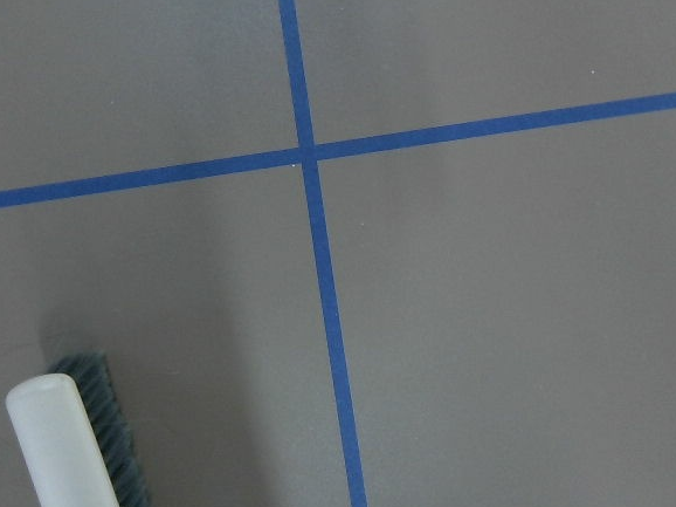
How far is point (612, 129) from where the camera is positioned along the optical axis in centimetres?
34.5

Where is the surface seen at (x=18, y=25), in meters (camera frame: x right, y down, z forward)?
(-0.197, -0.141, 0.328)

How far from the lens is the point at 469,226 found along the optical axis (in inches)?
13.54

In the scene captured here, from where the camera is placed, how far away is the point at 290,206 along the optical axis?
1.112ft

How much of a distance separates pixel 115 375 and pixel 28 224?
10.8cm

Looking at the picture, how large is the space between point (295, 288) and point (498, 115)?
168 mm

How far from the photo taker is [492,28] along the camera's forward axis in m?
0.340

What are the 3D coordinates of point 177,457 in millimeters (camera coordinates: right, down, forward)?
(-102, 129, 342)

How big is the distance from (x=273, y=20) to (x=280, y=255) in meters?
0.146

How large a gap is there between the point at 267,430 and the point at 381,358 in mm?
86

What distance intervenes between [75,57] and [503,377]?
0.335m

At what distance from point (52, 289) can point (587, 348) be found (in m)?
0.341

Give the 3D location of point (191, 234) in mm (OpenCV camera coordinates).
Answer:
(-92, -12, 337)

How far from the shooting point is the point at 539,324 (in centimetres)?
34.8

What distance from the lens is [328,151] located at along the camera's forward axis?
13.33 inches

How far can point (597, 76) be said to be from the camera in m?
0.344

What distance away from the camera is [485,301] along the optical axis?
34.6 cm

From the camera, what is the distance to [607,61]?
0.344m
